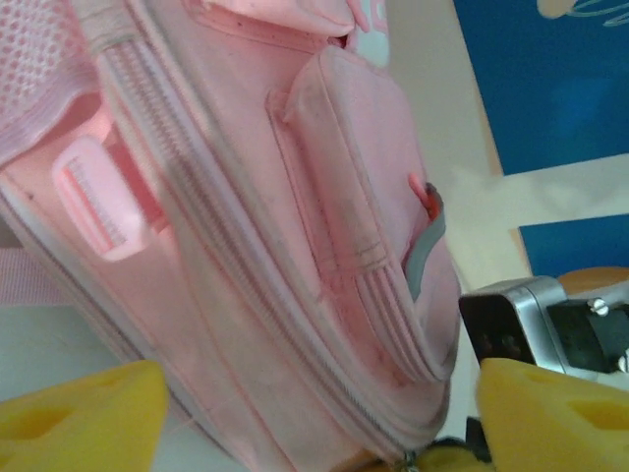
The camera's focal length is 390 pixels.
Along the camera's viewing axis, the point at (585, 51) is 39.9 centimetres out.
The camera is separated from the point at (5, 334) by 15.4 centimetres.
From where the picture was taken, the point at (61, 373) is about 16.8 centimetres away.
The point at (558, 275) sits 72.2 centimetres from the camera.
